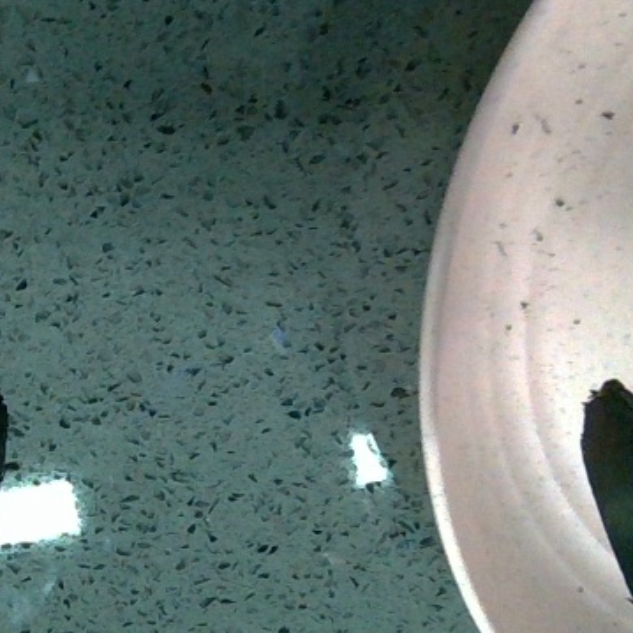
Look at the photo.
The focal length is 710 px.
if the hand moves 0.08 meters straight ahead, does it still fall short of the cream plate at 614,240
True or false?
false
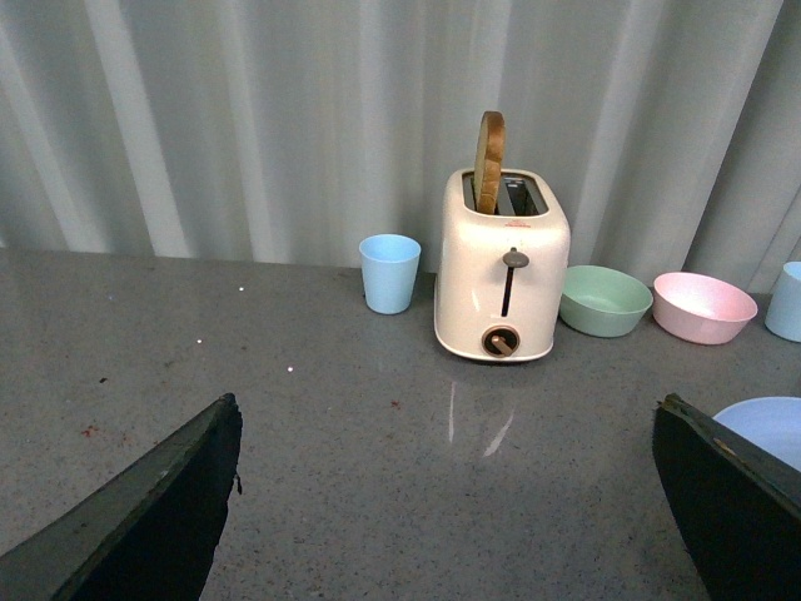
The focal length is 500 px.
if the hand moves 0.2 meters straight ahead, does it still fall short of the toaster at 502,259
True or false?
true
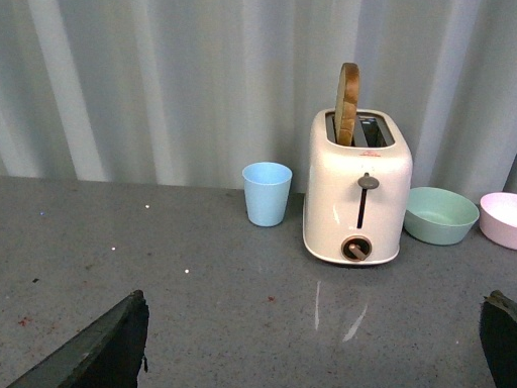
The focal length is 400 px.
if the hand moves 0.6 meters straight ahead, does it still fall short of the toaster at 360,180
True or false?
false
